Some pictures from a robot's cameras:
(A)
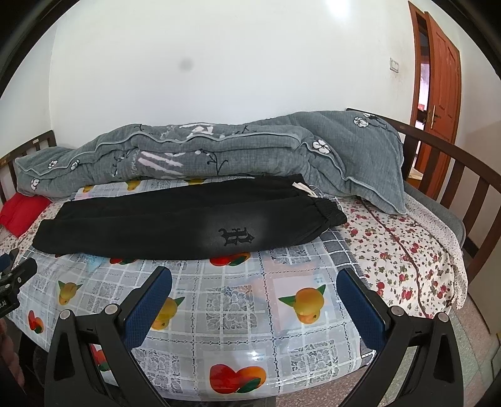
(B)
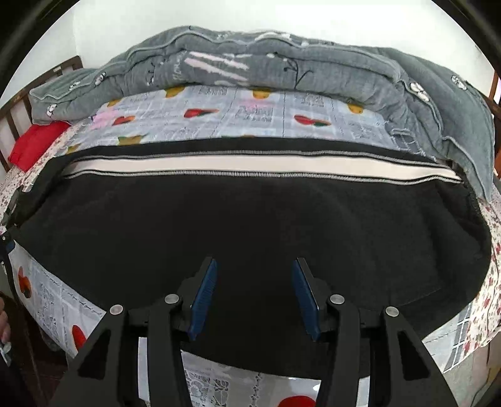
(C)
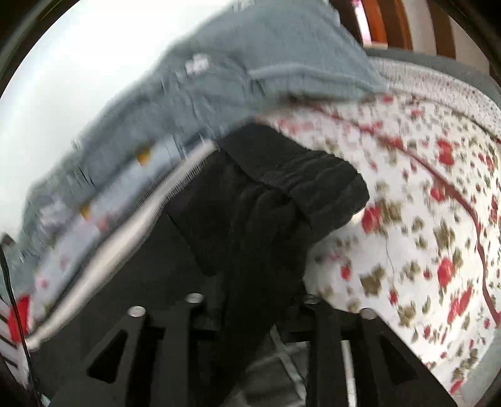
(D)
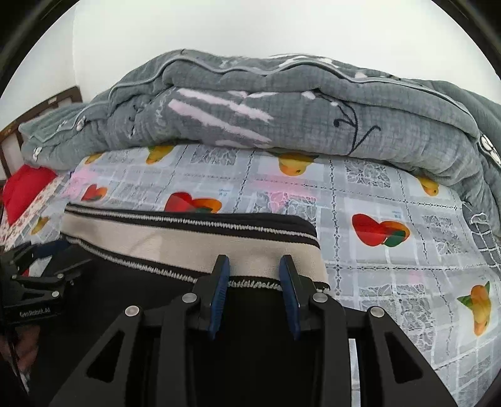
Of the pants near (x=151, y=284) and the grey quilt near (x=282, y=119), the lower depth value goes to the pants.
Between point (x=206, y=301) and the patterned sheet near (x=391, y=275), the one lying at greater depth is the patterned sheet near (x=391, y=275).
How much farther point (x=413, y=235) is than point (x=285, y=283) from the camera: 8.6 centimetres.
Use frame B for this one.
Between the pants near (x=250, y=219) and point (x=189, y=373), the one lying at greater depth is the pants near (x=250, y=219).
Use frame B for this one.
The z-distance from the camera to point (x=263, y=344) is 12.2 centimetres.
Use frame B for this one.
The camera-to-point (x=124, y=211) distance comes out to 19.8 centimetres.
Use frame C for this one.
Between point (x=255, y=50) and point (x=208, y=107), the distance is 14.4 centimetres.
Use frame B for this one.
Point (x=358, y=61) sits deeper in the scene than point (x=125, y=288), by 15.5 centimetres.
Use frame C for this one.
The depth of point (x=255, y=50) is 24.2 centimetres.
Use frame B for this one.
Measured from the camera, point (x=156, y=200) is 20.9 centimetres away.
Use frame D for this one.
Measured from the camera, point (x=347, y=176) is 26.1 centimetres away.
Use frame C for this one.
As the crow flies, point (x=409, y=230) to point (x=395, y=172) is 5.9 centimetres.
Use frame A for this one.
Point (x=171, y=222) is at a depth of 42.8 centimetres.
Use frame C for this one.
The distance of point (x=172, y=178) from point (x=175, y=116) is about 24.4 centimetres.
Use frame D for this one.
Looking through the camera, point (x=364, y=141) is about 22.2 centimetres away.
